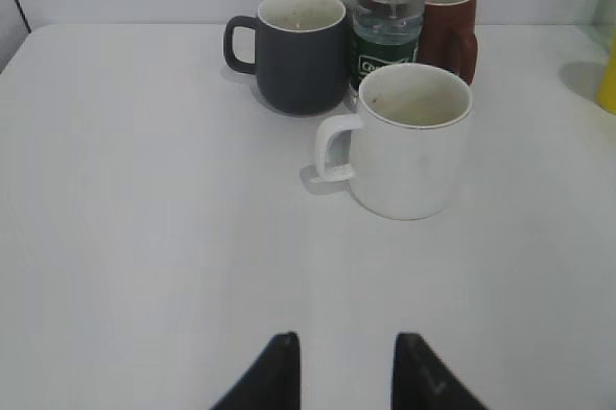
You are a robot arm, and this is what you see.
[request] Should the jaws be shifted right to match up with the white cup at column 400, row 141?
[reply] yes
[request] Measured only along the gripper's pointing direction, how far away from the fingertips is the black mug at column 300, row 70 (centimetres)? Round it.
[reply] 37 cm
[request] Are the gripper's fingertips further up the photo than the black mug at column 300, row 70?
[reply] no
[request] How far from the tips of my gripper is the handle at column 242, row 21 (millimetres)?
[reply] 427 mm
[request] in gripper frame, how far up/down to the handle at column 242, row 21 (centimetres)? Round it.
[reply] up by 9 cm
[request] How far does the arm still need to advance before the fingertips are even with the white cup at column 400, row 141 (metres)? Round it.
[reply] 0.25 m
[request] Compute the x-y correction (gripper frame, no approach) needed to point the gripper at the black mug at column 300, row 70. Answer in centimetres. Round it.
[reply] left by 3 cm, up by 5 cm
